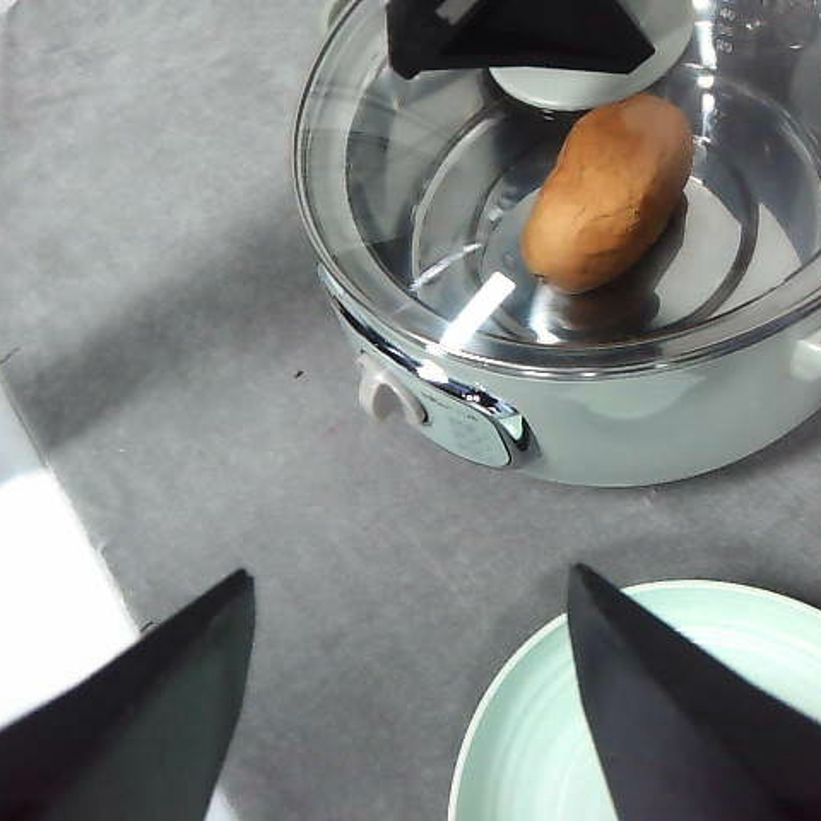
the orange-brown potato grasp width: 5 cm
